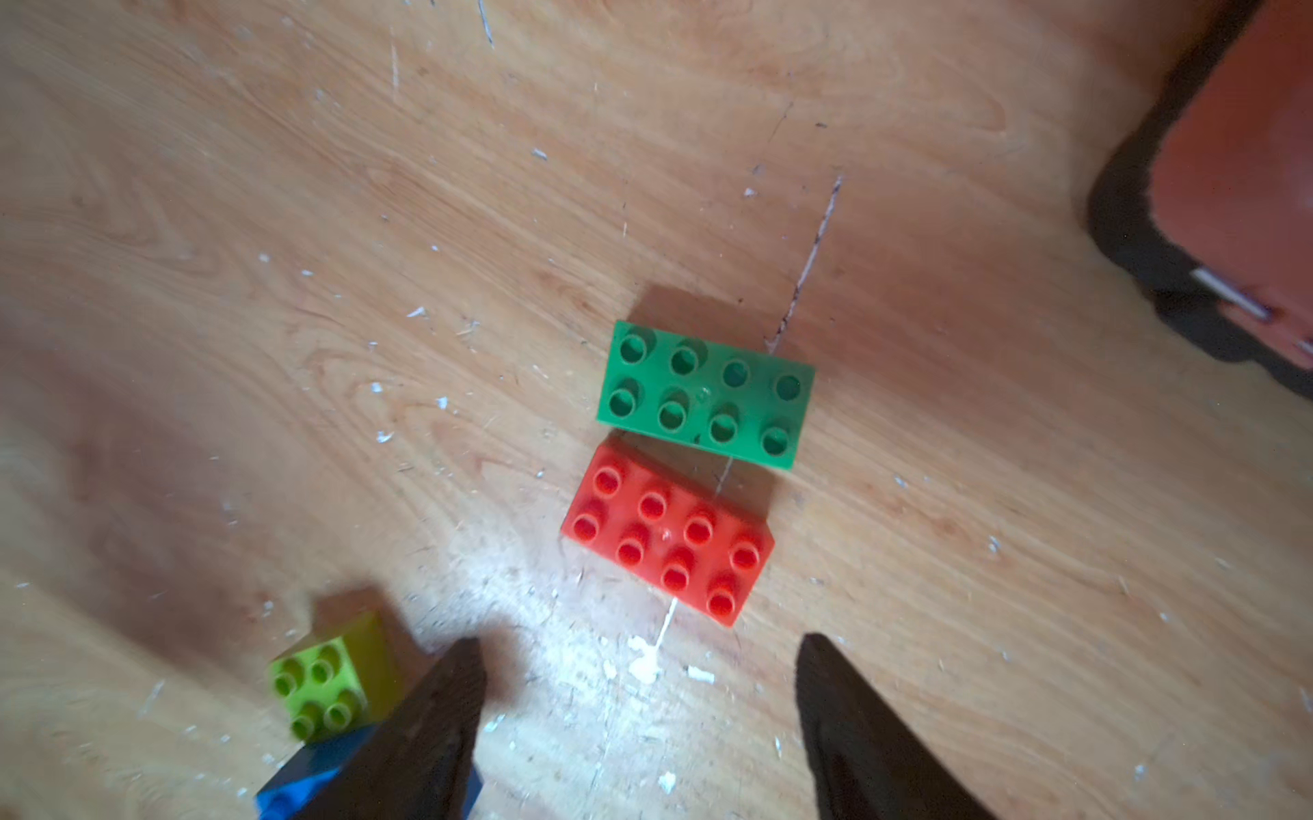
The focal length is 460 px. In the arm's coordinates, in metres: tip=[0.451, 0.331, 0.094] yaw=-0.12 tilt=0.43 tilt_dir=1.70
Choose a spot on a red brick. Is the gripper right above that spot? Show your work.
Red brick: at (668, 544)
Where the gripper would land: (665, 562)
Offset right in the image ≈ 0.001 m
Offset up in the image ≈ 0.004 m
Image right, in the arm's axes = (cos(yaw), sin(yaw)) = (cos(-0.12), sin(-0.12)) = (0.993, -0.120)
Image up, in the arm's axes = (-sin(yaw), cos(yaw)) = (0.120, 0.993)
Move = offset right * image right + offset up * image up = 0.001 * (0.993, -0.120) + 0.004 * (0.120, 0.993) = (0.001, 0.004) m
Target = tip + move = (0.451, 0.331) + (0.001, 0.004) = (0.452, 0.335) m
Length of the move = sqrt(0.001^2 + 0.004^2) = 0.004 m
Lined up (within 0.02 m)? 0.004 < 0.02, so yes
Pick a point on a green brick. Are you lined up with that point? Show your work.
Green brick: at (706, 394)
Where the gripper would land: (665, 562)
Offset right in the image ≈ 0.012 m
Offset up in the image ≈ 0.050 m
Image right, in the arm's axes = (cos(yaw), sin(yaw)) = (cos(-0.12), sin(-0.12)) = (0.993, -0.120)
Image up, in the arm's axes = (-sin(yaw), cos(yaw)) = (0.120, 0.993)
Move = offset right * image right + offset up * image up = 0.012 * (0.993, -0.120) + 0.050 * (0.120, 0.993) = (0.018, 0.048) m
Target = tip + move = (0.451, 0.331) + (0.018, 0.048) = (0.469, 0.379) m
Length of the move = sqrt(0.018^2 + 0.048^2) = 0.051 m
Lined up (within 0.02 m)? 0.051 >= 0.02, so no
